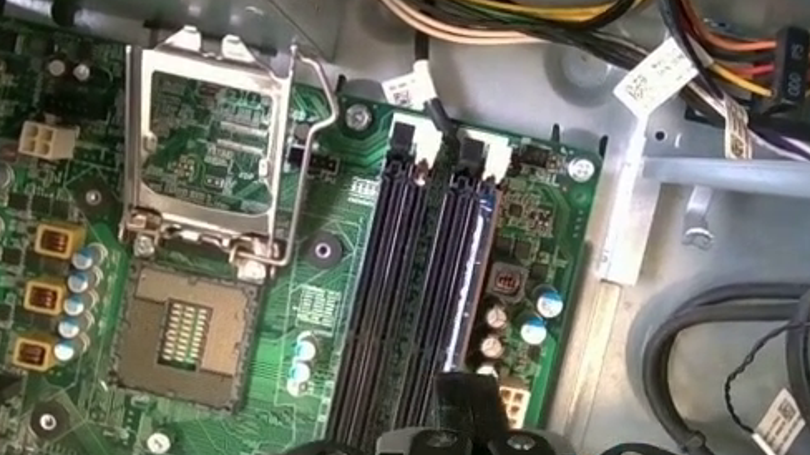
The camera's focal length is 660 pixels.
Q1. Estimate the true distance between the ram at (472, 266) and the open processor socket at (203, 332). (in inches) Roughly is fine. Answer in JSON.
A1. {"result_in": 4}

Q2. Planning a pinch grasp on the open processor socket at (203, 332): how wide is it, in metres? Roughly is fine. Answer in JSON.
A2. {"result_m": 0.04}

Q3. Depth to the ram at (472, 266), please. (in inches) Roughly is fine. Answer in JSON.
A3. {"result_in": 7}

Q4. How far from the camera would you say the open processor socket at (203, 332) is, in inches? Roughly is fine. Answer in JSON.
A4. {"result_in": 8}

